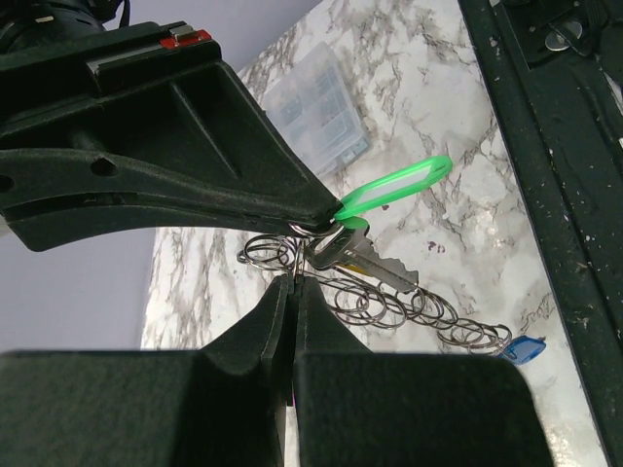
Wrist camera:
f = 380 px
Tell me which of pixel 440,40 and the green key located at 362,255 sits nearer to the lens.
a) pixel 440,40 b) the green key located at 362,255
b
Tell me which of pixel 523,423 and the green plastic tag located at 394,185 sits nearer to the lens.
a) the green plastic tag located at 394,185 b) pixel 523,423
b
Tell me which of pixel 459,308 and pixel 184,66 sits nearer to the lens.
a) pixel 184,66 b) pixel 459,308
a
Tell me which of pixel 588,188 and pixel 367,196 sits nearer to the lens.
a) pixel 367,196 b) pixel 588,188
a
